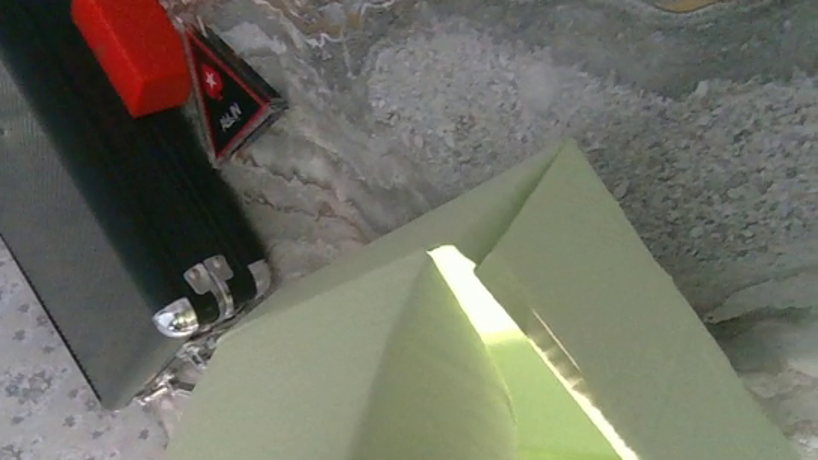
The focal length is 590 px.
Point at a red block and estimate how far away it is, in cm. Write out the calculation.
Position in the image: (121, 18)
Edge pixels: (97, 57), (166, 14)
Span in pixels = √((166 - 97)² + (57 - 14)²) = 81 px
Actual span ≈ 3.8 cm
Depth = focal length × actual span / span in pixels = 590 × 3.8 / 81 = 27.7 cm
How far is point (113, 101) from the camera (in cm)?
28.0
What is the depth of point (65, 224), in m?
0.323
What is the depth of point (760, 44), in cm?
11.5
